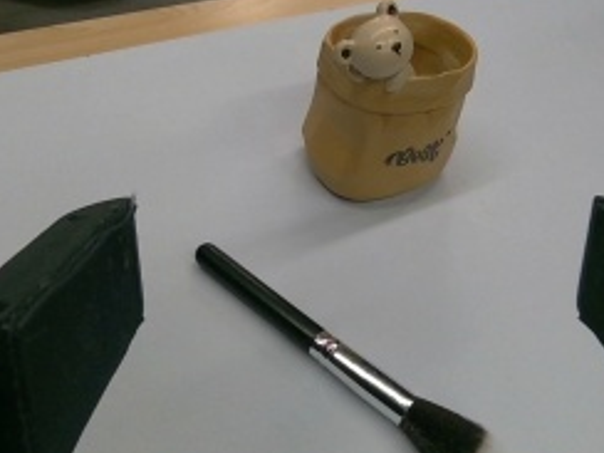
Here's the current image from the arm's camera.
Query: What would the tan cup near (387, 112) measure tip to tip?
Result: About 11 cm
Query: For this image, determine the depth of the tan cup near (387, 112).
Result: About 25 cm
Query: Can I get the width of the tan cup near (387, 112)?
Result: About 8 cm
